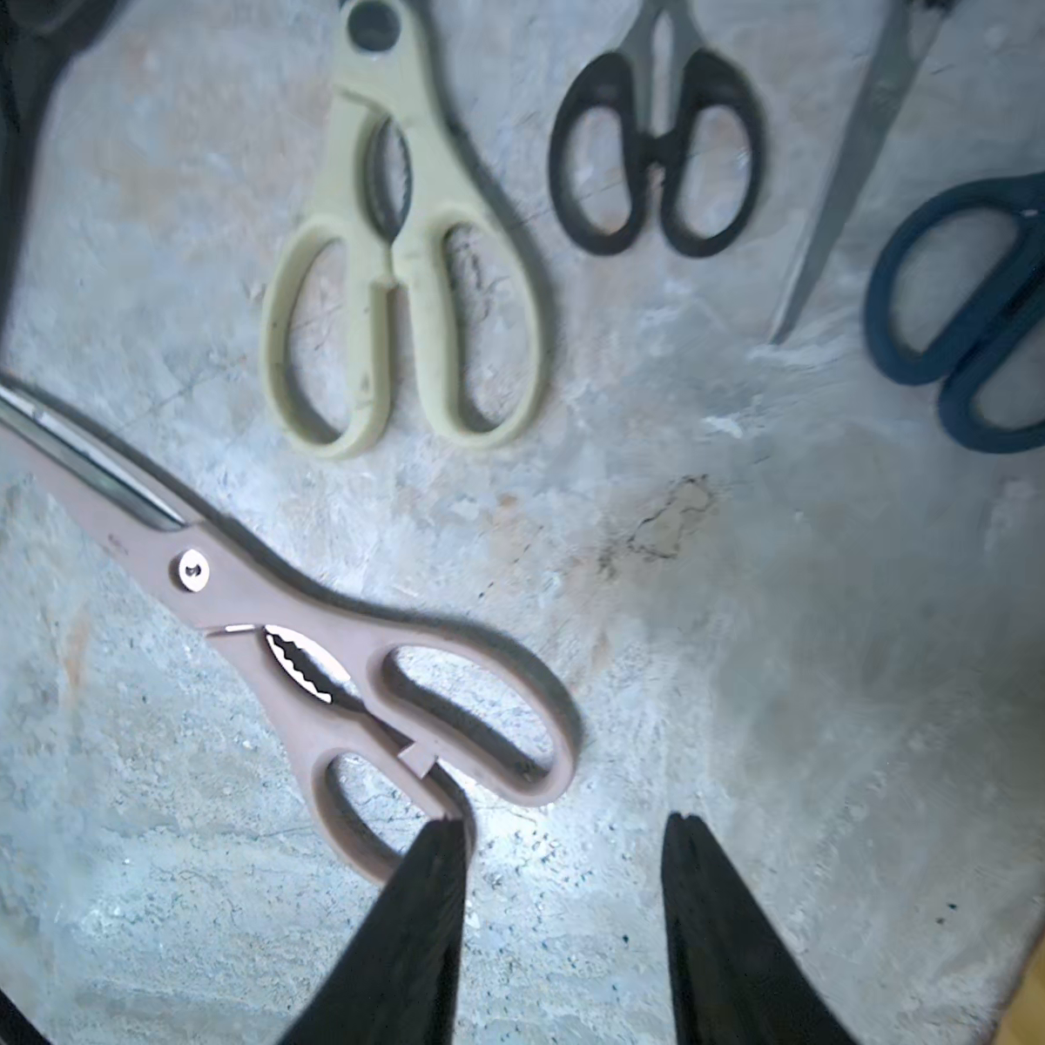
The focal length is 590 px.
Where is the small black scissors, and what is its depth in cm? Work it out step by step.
Pixel: (616, 81)
Endpoints: (555, 125), (762, 130)
Size in the image = sqrt((762 - 555)^2 + (130 - 125)^2) = 207 px
True size: about 5.9 cm
Depth = focal length * true size / size in the image = 590 * 5.9 / 207 = 16.8 cm
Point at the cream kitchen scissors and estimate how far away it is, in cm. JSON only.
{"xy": [384, 67], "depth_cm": 16.7}
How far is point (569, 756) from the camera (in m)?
0.179
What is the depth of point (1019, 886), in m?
0.173
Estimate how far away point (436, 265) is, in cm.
17.3
